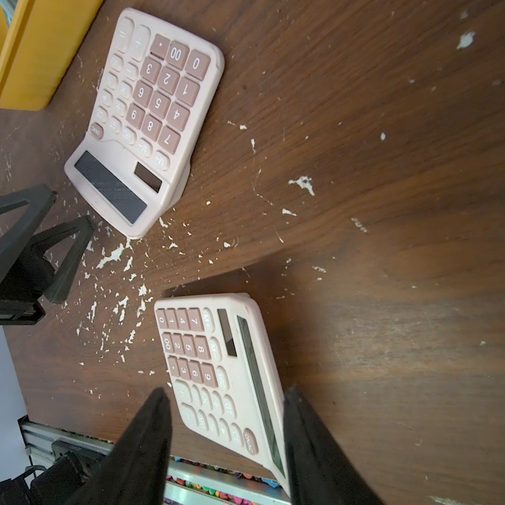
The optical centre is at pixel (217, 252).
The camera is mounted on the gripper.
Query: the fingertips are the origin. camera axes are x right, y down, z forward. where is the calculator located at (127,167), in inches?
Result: [-3.2, -4.5, 5.7]
